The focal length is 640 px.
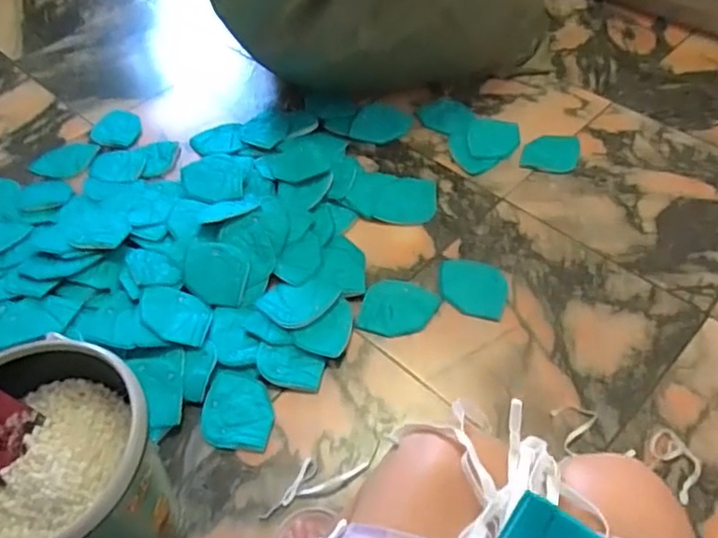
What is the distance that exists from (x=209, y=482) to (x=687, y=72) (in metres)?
1.313

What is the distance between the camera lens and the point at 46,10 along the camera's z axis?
176.9 centimetres

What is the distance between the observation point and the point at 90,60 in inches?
62.42

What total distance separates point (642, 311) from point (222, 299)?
0.681m

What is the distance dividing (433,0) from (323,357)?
721mm

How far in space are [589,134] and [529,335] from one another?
20.36 inches

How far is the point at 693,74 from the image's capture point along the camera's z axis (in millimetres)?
1431

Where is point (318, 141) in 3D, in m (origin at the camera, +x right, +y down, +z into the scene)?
(-0.083, -0.261, 1.316)

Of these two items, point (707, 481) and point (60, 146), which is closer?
point (707, 481)

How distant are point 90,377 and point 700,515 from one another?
79.3 centimetres

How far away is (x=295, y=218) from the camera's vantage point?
3.802ft

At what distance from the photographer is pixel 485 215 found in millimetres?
1186

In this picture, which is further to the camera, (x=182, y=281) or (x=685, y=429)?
(x=182, y=281)

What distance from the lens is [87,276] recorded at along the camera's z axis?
1.062 m

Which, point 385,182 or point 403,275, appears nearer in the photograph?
point 403,275

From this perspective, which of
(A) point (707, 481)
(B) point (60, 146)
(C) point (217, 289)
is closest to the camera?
(A) point (707, 481)

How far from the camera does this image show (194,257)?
43.71 inches

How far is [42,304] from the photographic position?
3.385 ft

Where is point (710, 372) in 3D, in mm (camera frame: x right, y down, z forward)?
(524, 154, 960)

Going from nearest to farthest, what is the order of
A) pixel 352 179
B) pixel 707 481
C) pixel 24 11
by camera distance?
1. pixel 707 481
2. pixel 352 179
3. pixel 24 11

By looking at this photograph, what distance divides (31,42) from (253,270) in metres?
1.055

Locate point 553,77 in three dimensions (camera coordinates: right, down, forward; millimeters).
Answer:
(432, -424, 1429)

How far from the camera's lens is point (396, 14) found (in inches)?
48.16
